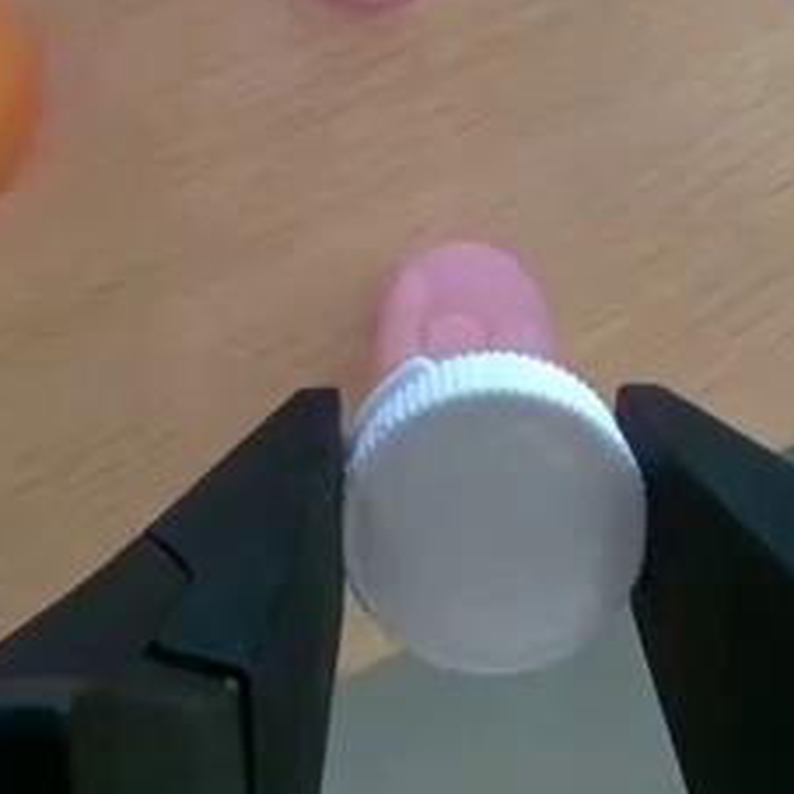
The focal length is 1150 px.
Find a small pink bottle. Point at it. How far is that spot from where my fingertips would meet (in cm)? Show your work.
Where the fingertips would meet: pixel (502, 452), depth ≈ 10.9 cm
Small pink bottle: pixel (463, 306), depth ≈ 14.9 cm
Ahead = object depth − fingertip depth = 14.9 − 10.9 = 4.0 cm
Right of the fingertips ≈ -0.1 cm
Down from the fingertips ≈ -1.2 cm
Straight-line distance = √(ahead² + right² + down²) = √(4.0² + (-0.1)² + (-1.2)²) = 4.2 cm
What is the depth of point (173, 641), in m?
0.062
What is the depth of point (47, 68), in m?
0.149
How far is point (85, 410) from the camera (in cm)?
15.0
